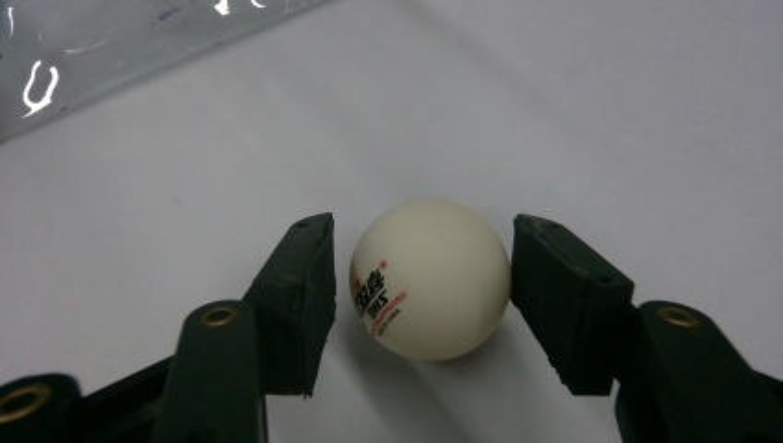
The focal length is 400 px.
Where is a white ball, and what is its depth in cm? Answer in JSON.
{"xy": [431, 270], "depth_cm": 7.6}
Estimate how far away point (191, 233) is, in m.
0.127
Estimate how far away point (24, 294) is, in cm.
11.7
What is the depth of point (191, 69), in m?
0.165
